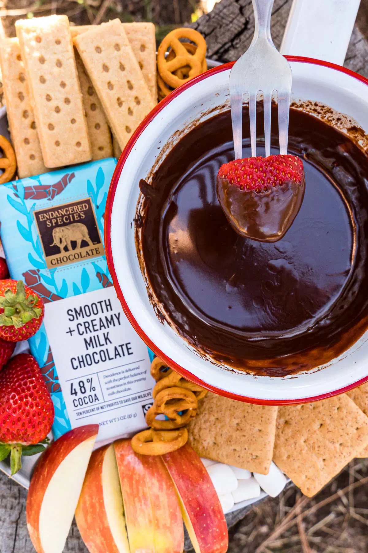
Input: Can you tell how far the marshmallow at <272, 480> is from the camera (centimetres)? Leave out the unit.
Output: 36.3
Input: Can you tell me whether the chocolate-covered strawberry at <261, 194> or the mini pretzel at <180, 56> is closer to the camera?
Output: chocolate-covered strawberry
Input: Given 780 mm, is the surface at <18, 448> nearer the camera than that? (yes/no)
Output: Yes.
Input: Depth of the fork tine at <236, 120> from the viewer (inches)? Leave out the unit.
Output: 11.4
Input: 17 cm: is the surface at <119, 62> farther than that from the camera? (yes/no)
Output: Yes.
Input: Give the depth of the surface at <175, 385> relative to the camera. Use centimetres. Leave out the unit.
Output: 34.5
